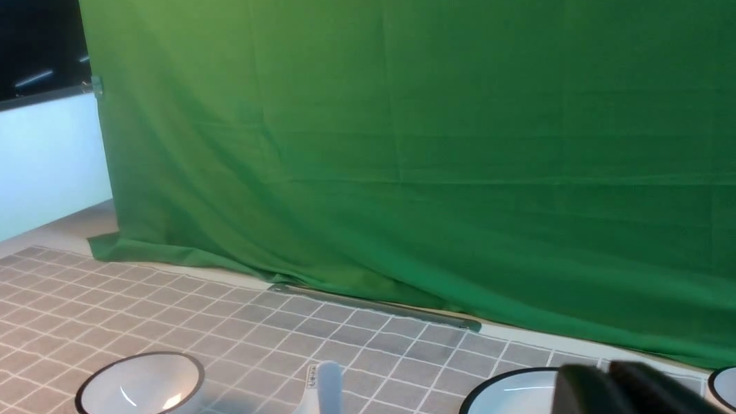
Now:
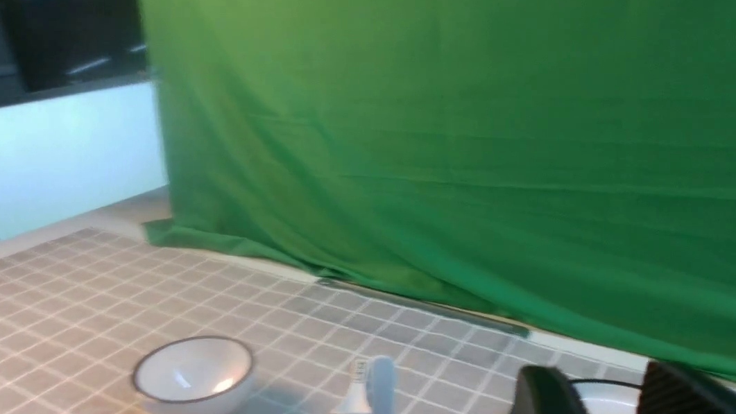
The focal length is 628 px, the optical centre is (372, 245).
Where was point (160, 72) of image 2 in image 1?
[102, 82]
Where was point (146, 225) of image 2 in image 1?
[92, 240]
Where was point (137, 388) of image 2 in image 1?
[81, 411]
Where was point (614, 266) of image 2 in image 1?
[559, 256]
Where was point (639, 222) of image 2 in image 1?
[580, 212]
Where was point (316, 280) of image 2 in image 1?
[269, 286]
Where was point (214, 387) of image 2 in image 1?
[162, 404]
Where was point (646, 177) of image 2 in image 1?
[583, 167]
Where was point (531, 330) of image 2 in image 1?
[482, 323]
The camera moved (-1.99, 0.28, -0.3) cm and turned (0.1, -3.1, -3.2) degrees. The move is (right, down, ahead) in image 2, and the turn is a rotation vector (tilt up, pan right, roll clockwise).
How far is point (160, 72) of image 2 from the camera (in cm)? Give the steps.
Match in image 1: (102, 82)
Lens distortion: small
Without the rotation = (102, 82) rotated by (-0.1, 3.1, 3.2) degrees = (151, 73)
Parallax in x = 151 - 160 = -9 px, too small to triangulate
Depth ≈ 95.6 cm
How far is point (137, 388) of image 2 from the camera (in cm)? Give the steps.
Match in image 1: (81, 411)
Lens distortion: small
Without the rotation = (81, 411) rotated by (-0.1, 3.1, 3.2) degrees = (113, 393)
Parallax in x = 113 - 137 = -24 px
Pixels from centre = 113 - 372 = -259 px
Depth = (focal length × move right - pixels from centre × move ahead) / parallax = (628 × (-1.99) - (-259) × (-0.3)) / (-24) = (-1249.72 - 77.7) / (-24) = -1327.42 / (-24) = 55.3 cm
